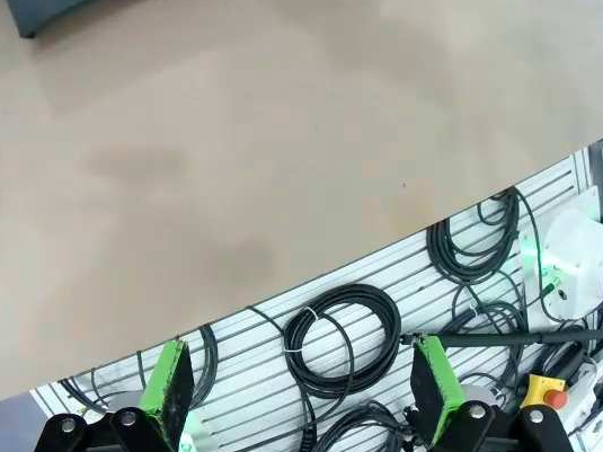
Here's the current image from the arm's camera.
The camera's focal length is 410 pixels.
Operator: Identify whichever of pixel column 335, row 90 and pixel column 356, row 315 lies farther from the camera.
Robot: pixel column 356, row 315
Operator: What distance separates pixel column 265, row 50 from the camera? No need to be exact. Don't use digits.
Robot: thirty-five centimetres
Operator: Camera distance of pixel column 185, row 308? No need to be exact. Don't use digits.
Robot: thirty-eight centimetres
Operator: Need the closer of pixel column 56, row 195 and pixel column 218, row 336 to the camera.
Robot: pixel column 56, row 195
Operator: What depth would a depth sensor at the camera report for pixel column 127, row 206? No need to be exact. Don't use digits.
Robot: thirty-five centimetres
